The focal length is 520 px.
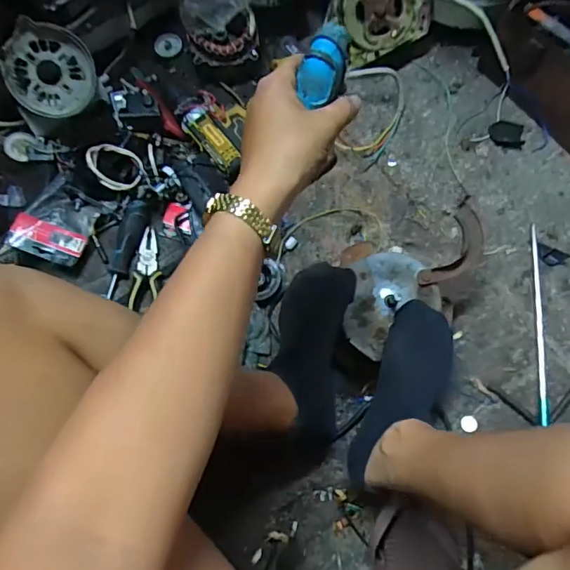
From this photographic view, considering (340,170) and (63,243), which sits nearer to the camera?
(63,243)

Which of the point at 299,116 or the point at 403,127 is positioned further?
the point at 403,127

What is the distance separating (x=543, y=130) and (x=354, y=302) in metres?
0.437

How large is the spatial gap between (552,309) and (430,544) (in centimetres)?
36.5

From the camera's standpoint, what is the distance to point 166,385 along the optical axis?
10.84 inches

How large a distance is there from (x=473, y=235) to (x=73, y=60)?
607mm

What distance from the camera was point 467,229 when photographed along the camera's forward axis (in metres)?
0.625

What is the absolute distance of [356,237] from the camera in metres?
0.773

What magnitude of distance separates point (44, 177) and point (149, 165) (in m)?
0.162

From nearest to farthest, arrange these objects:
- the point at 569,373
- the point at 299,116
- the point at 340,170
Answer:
the point at 299,116
the point at 569,373
the point at 340,170

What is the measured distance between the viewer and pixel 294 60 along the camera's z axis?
0.371 meters

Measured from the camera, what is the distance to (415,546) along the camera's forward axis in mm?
636

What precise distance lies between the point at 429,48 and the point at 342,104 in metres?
0.588

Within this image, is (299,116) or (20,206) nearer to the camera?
(299,116)

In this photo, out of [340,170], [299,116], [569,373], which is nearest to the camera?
[299,116]

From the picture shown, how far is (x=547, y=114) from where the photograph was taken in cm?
77.7

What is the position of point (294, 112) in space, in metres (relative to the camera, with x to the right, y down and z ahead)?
(0.007, -0.119, 0.356)

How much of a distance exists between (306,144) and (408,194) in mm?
477

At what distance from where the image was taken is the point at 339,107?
14.57 inches

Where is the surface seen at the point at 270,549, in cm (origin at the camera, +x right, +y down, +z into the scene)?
(-1.8, 33.6, 65.5)

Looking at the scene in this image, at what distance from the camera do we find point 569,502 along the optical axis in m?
0.291

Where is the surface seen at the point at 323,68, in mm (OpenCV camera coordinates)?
(27, -150, 358)

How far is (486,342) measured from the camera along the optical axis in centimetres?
73.1
